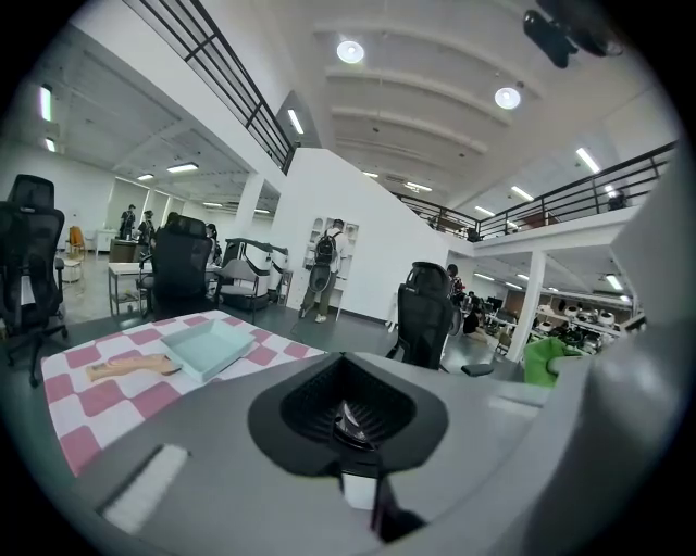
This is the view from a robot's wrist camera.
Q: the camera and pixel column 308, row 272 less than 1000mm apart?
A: no
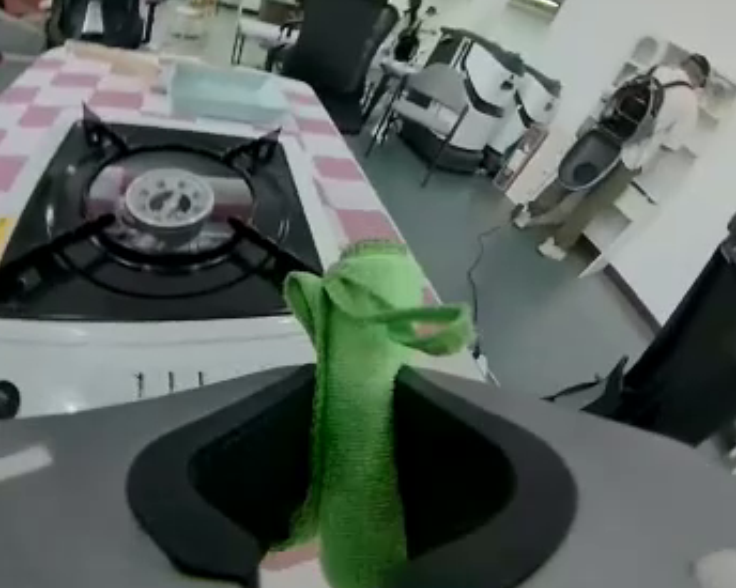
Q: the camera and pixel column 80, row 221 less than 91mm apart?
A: no
